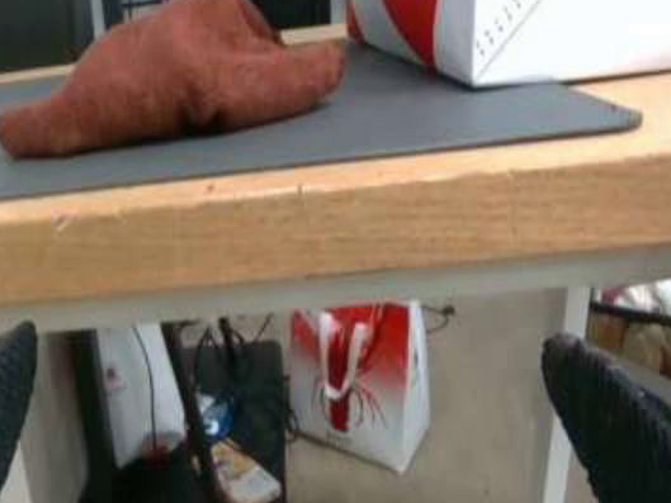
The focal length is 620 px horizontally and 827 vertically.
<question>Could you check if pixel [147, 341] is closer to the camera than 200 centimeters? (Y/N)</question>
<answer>Y</answer>
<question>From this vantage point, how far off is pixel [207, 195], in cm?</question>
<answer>19.1 centimeters</answer>
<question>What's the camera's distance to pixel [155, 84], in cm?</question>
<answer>24.4 centimeters</answer>
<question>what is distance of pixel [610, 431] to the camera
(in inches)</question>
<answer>4.4 inches</answer>
